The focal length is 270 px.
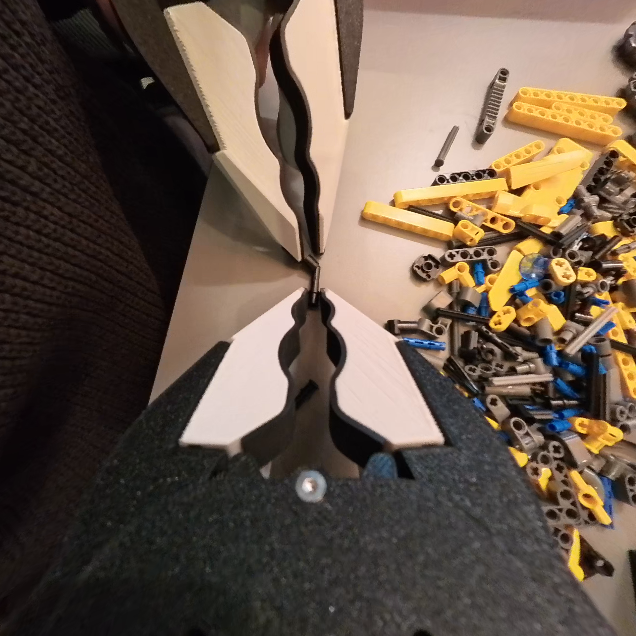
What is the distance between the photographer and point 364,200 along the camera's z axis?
0.169m

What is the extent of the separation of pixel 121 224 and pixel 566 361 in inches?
9.74

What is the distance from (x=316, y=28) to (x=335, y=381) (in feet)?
0.446

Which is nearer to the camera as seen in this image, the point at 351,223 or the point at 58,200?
the point at 58,200

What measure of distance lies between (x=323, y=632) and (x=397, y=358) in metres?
0.066

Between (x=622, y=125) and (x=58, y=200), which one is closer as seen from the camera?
(x=58, y=200)

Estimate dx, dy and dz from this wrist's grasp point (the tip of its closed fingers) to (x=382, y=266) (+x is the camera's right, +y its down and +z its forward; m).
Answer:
(0.039, -0.017, 0.008)

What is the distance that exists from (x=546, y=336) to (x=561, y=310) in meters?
0.026

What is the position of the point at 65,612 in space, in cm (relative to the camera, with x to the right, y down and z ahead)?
(-3.7, 4.3, 3.9)

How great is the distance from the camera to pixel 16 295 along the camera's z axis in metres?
0.101

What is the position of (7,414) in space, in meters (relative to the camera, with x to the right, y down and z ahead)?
(-0.126, 0.039, 0.108)

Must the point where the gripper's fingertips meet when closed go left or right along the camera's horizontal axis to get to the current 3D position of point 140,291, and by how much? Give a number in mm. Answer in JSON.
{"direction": "left", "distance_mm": 101}

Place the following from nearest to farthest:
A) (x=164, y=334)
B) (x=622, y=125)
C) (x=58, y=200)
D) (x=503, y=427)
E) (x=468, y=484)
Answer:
1. (x=468, y=484)
2. (x=58, y=200)
3. (x=503, y=427)
4. (x=164, y=334)
5. (x=622, y=125)

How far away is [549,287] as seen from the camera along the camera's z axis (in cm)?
14.9

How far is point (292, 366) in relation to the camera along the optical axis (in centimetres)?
14.8

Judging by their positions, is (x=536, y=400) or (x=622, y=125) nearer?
(x=536, y=400)

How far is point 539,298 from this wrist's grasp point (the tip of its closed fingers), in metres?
0.129

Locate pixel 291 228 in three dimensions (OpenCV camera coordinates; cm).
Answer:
(-1.4, -4.6, 13.6)

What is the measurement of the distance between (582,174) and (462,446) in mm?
207

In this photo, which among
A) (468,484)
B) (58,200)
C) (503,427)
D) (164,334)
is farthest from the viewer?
(164,334)

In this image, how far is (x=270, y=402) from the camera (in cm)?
7.4

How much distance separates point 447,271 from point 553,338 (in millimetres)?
63

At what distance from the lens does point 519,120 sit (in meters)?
0.181

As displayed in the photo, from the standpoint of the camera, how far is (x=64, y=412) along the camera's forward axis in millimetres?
135

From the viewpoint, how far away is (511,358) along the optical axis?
147 millimetres

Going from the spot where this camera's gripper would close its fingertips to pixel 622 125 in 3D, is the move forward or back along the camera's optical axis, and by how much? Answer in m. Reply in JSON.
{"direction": "forward", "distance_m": 0.032}

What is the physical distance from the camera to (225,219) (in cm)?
16.4
